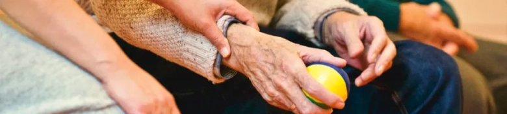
Depth reading at the blue and yellow ball? -> 88.5 centimeters
Depth reading at the spot at 228,9? -> 97.9 centimeters
Depth reading at the spot at 419,85? -> 98.3 centimeters
Depth reading at the spot at 107,54? -> 87.5 centimeters
